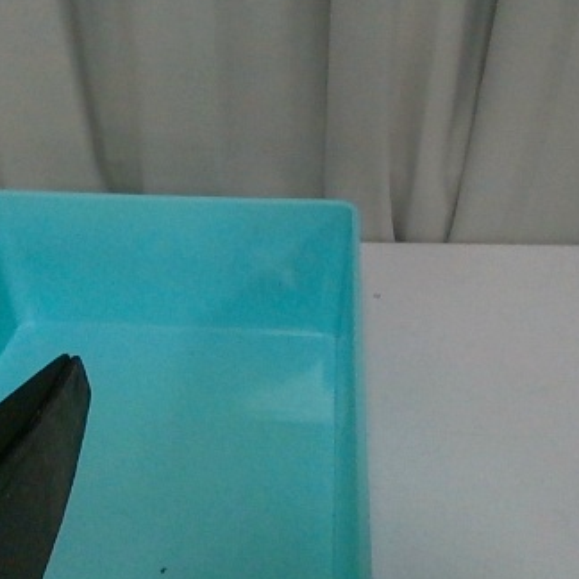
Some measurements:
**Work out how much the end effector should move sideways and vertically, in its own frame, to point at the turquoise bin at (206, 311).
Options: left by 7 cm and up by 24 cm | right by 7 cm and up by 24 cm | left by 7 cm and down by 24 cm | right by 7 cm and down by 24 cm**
left by 7 cm and down by 24 cm

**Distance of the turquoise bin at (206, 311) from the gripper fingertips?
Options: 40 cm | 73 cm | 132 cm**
40 cm

